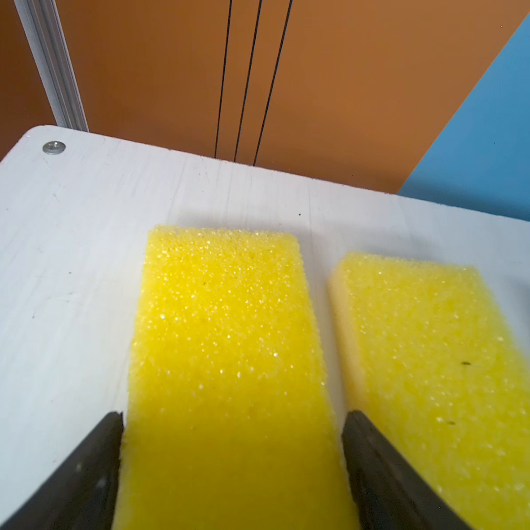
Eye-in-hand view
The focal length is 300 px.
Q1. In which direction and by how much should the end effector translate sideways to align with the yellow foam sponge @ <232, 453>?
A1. left by 0.3 centimeters

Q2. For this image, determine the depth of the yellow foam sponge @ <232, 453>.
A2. 8.3 centimeters

